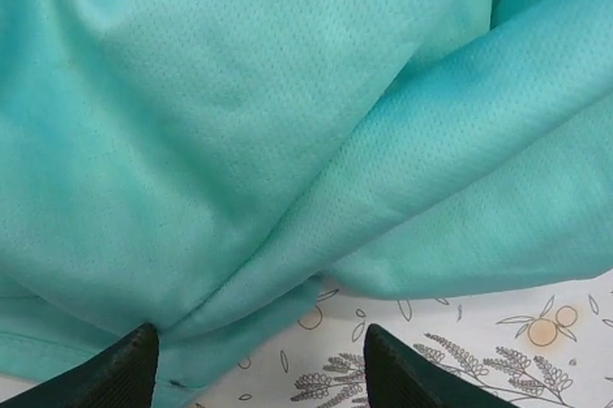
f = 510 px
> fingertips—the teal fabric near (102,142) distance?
6.8 cm
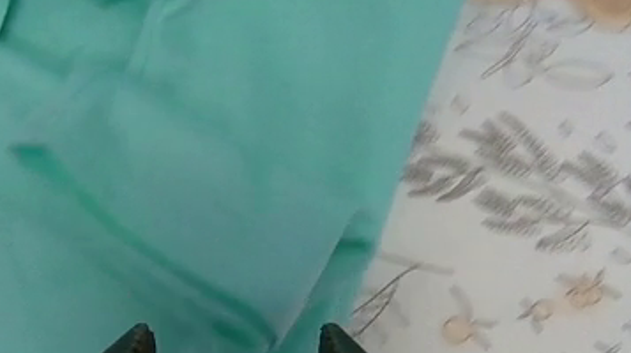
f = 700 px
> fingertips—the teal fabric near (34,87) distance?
14.0 cm
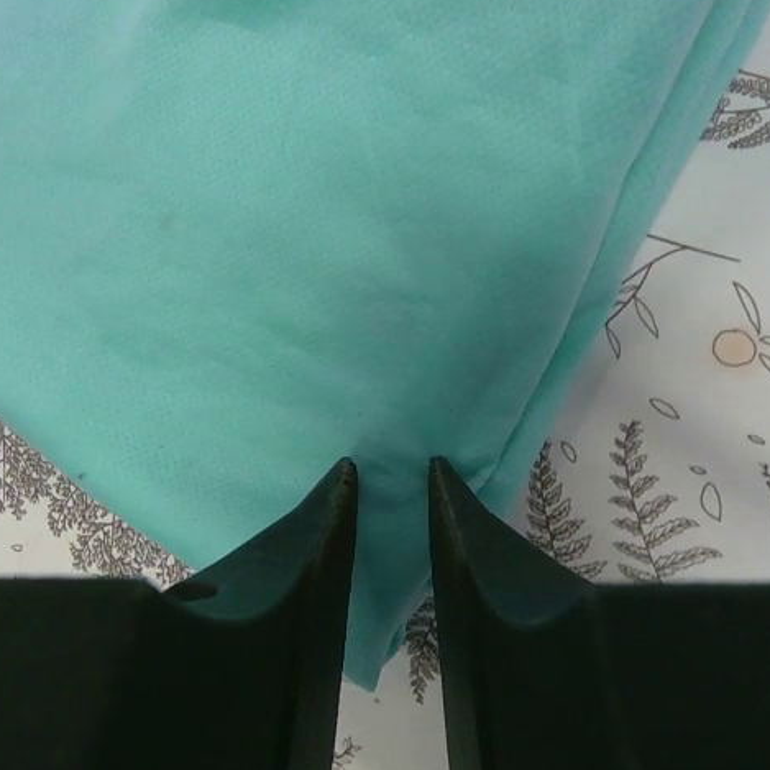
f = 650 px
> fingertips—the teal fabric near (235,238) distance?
6.8 cm
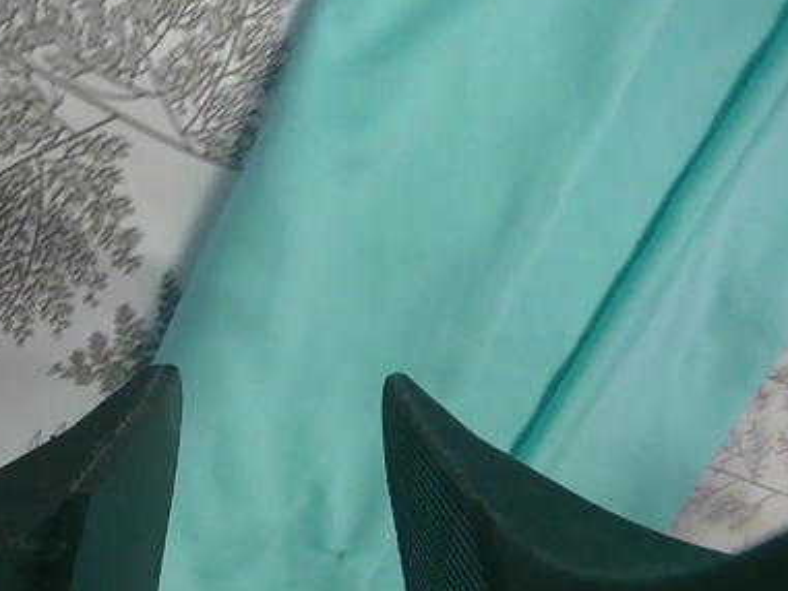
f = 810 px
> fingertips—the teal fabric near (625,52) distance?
14.6 cm
